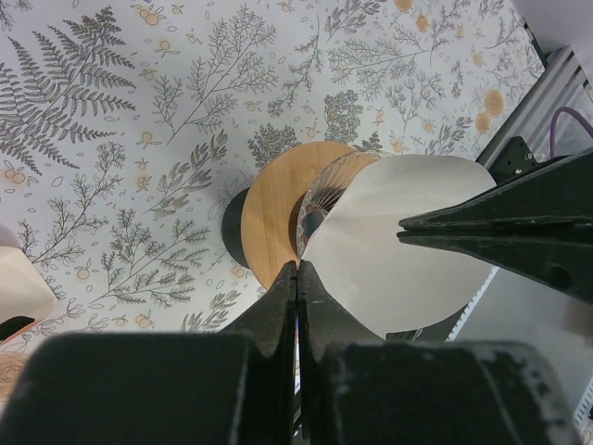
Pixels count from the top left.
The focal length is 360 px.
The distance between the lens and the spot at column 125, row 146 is 0.33 m.
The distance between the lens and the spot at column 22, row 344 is 0.30 m.
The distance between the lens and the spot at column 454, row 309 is 0.18 m.
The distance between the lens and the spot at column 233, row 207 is 0.37 m.
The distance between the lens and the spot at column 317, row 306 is 0.10 m.
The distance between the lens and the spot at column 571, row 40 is 0.59 m.
